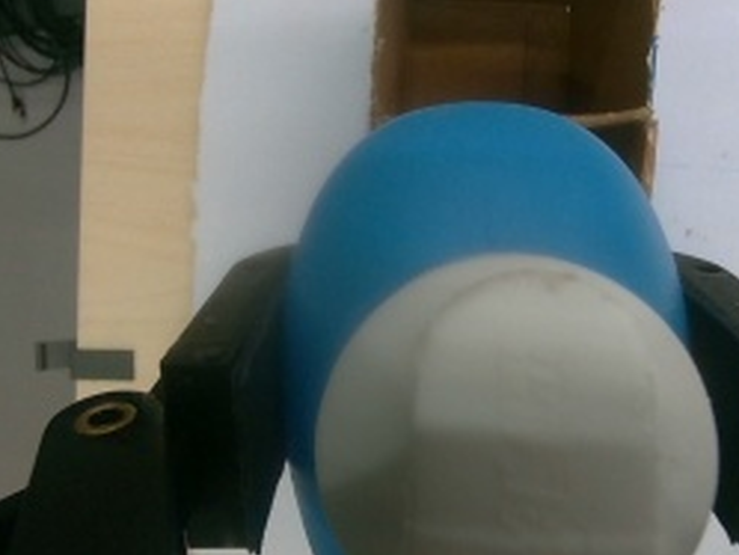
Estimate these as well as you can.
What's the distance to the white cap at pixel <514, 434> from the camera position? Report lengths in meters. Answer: Roughly 0.060m
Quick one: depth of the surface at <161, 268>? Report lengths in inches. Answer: Roughly 16.8in
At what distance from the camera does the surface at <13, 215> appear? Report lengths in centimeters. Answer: Roughly 112.6cm
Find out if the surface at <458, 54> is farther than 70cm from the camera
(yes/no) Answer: No
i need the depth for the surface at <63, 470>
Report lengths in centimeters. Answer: Roughly 6.4cm
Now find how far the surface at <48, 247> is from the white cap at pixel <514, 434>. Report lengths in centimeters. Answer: Roughly 119.5cm
